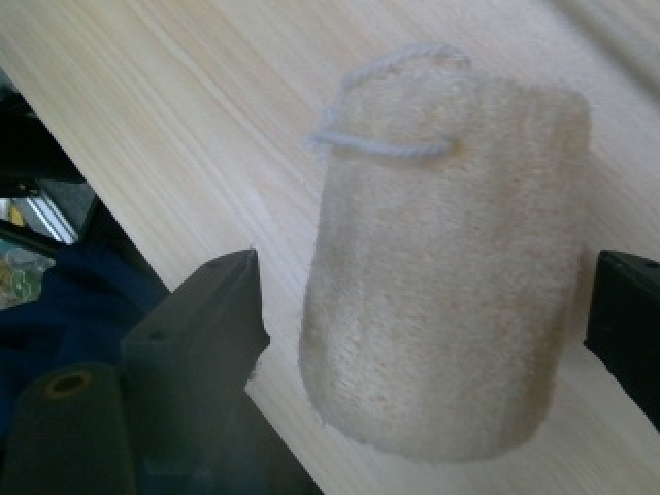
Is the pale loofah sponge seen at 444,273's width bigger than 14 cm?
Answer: no
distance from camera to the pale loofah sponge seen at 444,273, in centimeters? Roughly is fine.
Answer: about 9 cm
